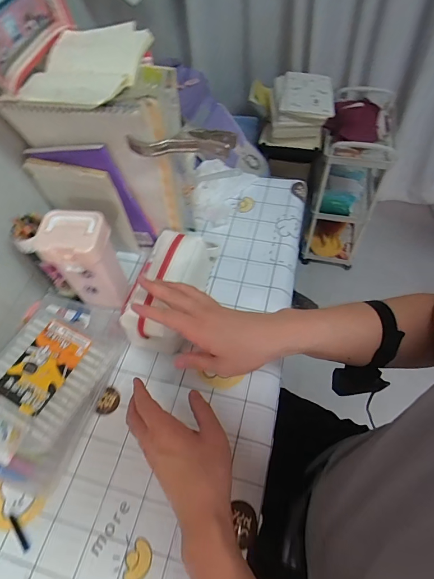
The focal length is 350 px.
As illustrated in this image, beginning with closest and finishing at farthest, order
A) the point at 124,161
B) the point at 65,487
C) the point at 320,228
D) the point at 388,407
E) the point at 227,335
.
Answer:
the point at 227,335, the point at 65,487, the point at 124,161, the point at 388,407, the point at 320,228

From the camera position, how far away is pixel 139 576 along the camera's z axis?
0.394 metres

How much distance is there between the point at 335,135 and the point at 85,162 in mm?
1021

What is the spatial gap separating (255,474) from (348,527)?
0.130m

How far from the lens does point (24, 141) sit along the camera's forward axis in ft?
1.653

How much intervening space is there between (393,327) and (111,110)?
436 millimetres

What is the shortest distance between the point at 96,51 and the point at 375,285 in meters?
1.563

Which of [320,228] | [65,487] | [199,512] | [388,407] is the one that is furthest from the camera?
[320,228]

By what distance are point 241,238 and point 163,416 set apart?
0.395 metres

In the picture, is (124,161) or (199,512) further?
(124,161)

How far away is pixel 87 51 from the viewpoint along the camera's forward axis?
0.456 m

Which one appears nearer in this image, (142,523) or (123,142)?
(142,523)

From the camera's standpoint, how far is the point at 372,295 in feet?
5.595

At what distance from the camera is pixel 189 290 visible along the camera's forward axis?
452mm

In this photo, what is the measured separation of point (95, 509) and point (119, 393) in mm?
145

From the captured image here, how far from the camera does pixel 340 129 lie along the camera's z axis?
1.146 m

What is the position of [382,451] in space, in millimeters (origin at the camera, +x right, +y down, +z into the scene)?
(163, 159, 344)

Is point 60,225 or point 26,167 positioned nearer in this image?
point 60,225

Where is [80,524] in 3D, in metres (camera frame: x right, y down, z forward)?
(-0.166, 0.285, 0.425)

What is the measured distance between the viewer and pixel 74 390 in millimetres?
471

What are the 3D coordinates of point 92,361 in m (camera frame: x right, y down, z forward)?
(-0.174, 0.101, 0.489)

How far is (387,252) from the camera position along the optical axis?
1.674 metres

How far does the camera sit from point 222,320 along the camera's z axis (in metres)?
0.406
